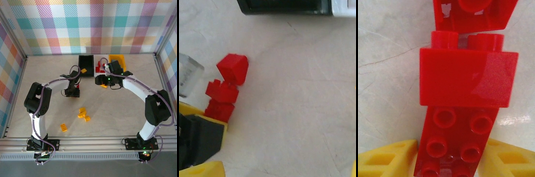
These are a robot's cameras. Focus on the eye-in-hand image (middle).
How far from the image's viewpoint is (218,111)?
26.6cm

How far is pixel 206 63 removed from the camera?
331mm

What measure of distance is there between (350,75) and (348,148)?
0.252 feet

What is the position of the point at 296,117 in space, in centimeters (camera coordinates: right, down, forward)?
(3.5, 3.5, 22.7)

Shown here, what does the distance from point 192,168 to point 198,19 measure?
32.8 cm

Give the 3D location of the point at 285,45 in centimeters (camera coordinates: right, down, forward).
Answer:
(2.3, -5.5, 24.7)

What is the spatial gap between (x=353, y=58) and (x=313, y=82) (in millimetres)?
50

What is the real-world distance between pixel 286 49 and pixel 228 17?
0.408 feet

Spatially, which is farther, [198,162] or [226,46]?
[226,46]

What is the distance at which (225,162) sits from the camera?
0.927 ft

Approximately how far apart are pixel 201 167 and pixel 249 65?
0.204 metres

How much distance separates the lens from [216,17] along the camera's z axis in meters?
0.329

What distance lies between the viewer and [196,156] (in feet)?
0.731

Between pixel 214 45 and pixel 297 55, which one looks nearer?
pixel 297 55

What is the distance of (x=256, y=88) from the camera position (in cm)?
26.6

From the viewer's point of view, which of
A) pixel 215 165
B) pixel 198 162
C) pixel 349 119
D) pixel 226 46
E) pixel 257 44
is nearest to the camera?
pixel 215 165

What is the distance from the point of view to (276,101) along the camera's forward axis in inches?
9.67

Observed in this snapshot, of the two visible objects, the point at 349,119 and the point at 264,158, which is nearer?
the point at 349,119

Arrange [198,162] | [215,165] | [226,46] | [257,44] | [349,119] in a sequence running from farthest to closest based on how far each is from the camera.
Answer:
[226,46] > [257,44] > [198,162] > [349,119] > [215,165]

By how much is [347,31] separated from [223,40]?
0.627 feet

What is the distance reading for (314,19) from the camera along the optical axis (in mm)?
228

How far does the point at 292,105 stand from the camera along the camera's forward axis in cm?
23.2

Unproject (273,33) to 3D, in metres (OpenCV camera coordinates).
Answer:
(0.008, -0.073, 0.260)
